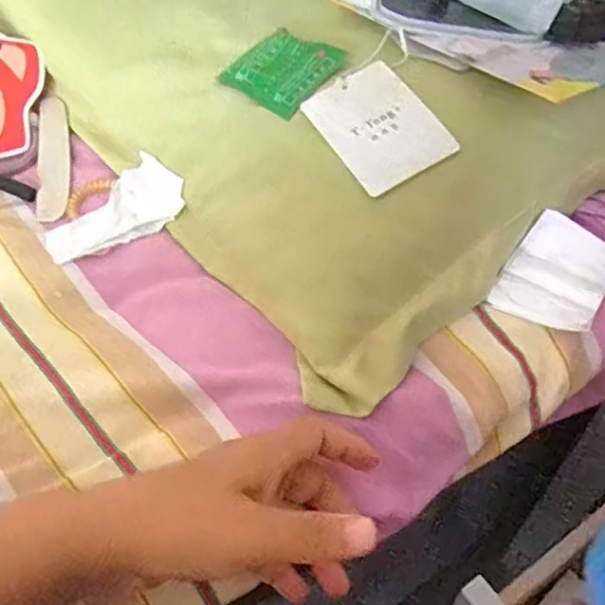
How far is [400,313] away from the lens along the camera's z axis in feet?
1.178

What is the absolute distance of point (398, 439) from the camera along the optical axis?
13.64 inches

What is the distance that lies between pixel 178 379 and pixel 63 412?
0.070 metres

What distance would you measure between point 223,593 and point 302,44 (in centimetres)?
35.9

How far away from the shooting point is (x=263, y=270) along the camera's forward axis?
1.228 feet

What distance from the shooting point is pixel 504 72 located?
1.268 feet

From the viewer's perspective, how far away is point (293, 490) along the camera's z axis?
298 mm

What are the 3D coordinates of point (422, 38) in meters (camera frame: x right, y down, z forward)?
(0.083, -0.183, 0.414)

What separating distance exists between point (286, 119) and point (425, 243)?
12.8cm

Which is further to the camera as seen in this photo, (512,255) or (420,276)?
(512,255)

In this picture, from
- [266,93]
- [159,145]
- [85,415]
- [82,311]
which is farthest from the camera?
[159,145]

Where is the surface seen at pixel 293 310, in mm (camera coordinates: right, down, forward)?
(-5, 5, 358)

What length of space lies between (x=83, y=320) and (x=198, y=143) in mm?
156

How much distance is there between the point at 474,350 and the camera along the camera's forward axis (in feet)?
1.251

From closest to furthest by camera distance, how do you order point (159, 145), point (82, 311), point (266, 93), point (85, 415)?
point (85, 415), point (82, 311), point (266, 93), point (159, 145)

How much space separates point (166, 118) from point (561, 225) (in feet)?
1.002

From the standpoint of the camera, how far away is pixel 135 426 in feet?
1.089

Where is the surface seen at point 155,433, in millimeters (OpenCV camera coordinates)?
(-81, 72, 329)

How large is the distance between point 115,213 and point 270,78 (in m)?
0.151

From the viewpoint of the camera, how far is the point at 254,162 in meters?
0.401

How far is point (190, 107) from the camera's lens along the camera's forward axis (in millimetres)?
453

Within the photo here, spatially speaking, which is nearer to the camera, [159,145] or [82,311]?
[82,311]

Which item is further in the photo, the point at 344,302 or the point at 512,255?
the point at 512,255
